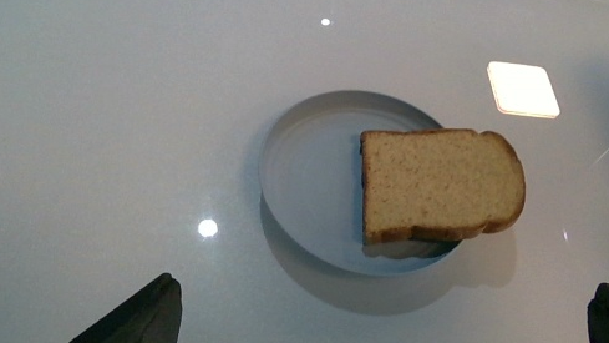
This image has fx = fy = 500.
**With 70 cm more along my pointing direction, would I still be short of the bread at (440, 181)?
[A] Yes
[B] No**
[B]

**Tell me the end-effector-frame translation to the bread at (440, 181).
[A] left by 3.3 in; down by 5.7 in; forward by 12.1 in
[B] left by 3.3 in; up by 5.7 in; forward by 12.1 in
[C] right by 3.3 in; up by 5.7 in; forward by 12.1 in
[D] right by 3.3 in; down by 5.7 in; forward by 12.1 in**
[D]

